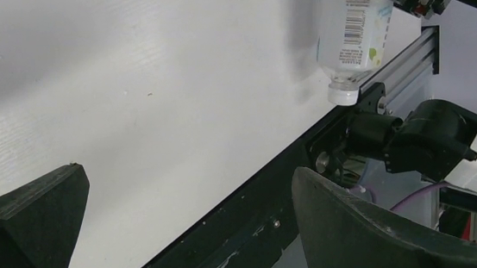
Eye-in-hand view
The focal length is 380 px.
Q1. If the robot collected items in top-down order as shown in the photo, which of the bottle near (355, 10) or the white cap near (341, 96) would be collected later?
A1. The white cap

Q2. Does the right side of the frame lie nearer to the white cap near (341, 96) than the left side does?
A2. Yes

Q3. In image coordinates where y increases downward, which object has the smaller y value: the white cap near (341, 96) or the bottle near (355, 10)?
A3. The bottle

